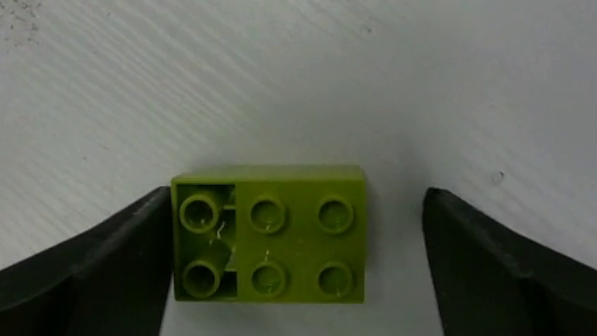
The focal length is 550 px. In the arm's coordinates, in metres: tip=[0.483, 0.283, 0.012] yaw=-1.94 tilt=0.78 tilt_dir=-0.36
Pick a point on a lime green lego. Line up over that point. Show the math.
Lime green lego: at (269, 234)
Spot straight below the gripper: (299, 199)
Gap right in the image ≈ -0.007 m
Gap up in the image ≈ -0.005 m
Image right, in the arm's axes = (cos(yaw), sin(yaw)) = (cos(-1.94), sin(-1.94)) = (-0.361, -0.933)
Image up, in the arm's axes = (-sin(yaw), cos(yaw)) = (0.933, -0.361)
Move = gap right · image right + gap up · image up = -0.007 · (-0.361, -0.933) + (-0.005) · (0.933, -0.361) = (-0.002, 0.008) m
New position = tip + move = (0.483, 0.283) + (-0.002, 0.008) = (0.481, 0.291) m
Distance to move = √((-0.002)² + 0.008²) = 0.008 m
Lined up before moving (within 0.02 m)? 0.008 < 0.02, so yes
